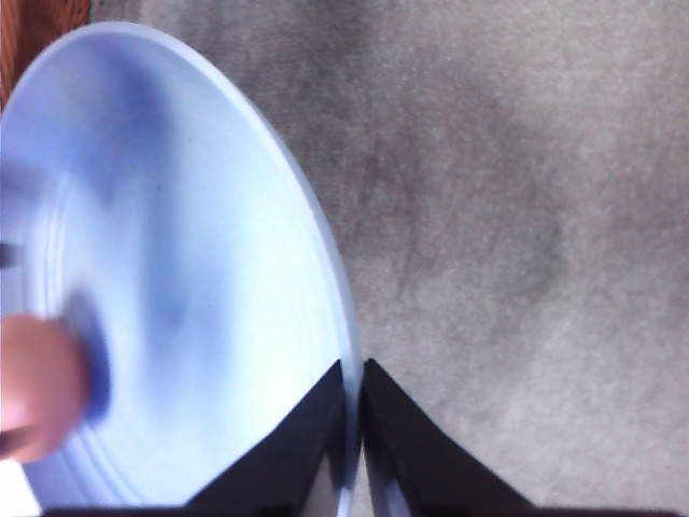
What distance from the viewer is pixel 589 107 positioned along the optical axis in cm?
17.2

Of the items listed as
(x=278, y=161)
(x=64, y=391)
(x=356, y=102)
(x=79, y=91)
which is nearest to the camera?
(x=278, y=161)

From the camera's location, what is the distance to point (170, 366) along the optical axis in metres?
0.176

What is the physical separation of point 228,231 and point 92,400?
0.101 metres

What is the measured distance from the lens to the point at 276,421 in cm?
14.5

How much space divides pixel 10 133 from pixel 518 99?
0.183 m

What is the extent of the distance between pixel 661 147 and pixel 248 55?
182 millimetres

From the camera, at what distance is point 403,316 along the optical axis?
203 millimetres

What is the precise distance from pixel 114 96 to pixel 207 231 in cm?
5.1

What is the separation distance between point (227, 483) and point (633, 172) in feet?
0.526

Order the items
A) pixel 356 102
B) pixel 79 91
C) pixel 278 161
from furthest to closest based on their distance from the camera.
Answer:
pixel 356 102 > pixel 79 91 > pixel 278 161

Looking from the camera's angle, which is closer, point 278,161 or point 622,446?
point 278,161

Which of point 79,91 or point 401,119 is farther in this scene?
point 401,119

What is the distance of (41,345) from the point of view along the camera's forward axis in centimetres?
18.5

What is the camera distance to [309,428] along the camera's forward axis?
0.086 metres

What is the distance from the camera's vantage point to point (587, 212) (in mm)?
172

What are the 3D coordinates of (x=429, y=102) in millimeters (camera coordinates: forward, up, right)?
(198, 63, 31)

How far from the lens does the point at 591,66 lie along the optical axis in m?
0.172

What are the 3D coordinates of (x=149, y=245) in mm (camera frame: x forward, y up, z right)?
(177, 4, -74)

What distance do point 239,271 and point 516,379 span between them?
0.110 metres

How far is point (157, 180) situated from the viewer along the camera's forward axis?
16.7 centimetres

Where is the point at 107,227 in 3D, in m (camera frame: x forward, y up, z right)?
(0.186, 0.011, -0.094)
